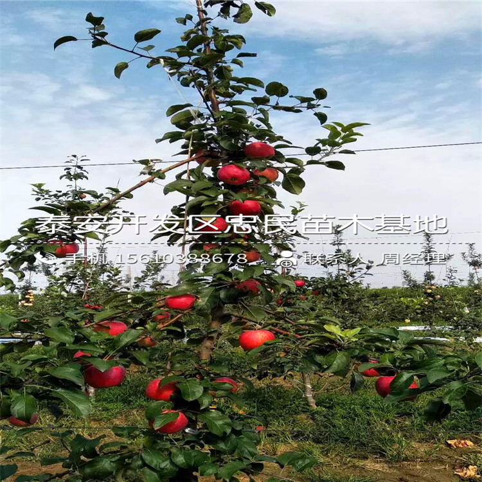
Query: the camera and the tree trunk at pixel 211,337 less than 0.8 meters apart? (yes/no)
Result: no
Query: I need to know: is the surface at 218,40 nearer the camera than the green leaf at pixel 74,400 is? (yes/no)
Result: no
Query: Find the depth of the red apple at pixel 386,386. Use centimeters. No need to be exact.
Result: roughly 159 centimeters
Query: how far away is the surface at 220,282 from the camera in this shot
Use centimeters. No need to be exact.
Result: roughly 170 centimeters
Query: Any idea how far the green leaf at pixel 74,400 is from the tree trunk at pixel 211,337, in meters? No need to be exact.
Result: roughly 0.49 meters
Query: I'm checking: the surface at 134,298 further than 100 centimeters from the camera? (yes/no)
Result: yes
